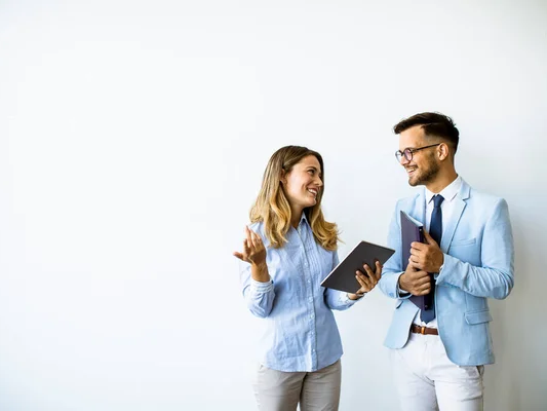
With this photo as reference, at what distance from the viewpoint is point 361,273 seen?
5.54 feet

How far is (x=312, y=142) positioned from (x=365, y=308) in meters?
0.94

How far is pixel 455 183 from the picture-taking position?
1.86m

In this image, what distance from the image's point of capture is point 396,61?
92.1 inches

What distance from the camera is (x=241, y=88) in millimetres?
2383

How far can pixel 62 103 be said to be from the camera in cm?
246

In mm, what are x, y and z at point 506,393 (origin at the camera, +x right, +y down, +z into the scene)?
(1225, 985, 2276)

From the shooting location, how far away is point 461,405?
66.2 inches

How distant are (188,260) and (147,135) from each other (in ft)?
2.42

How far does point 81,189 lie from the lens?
7.92 feet

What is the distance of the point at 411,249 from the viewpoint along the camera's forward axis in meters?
1.73

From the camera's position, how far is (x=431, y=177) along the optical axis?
1.87 m

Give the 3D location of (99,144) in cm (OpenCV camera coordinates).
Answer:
(-99, -35, 242)

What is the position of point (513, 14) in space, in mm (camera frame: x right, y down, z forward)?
(1297, -1029, 2340)

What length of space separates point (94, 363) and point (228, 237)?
3.41ft

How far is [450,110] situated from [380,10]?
67 cm

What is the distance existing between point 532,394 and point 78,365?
2474mm

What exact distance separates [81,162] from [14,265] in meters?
0.71
